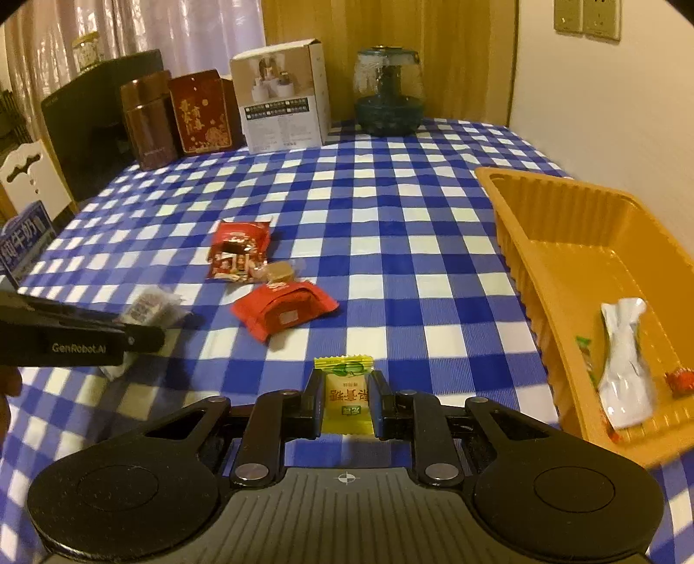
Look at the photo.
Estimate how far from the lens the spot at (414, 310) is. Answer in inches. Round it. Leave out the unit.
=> 9
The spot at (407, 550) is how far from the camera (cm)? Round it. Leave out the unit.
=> 4
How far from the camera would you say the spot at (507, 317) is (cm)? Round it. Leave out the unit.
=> 23
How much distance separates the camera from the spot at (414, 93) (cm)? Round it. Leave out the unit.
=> 47
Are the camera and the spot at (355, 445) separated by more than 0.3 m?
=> Nope.
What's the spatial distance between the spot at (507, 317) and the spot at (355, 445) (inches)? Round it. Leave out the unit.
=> 6
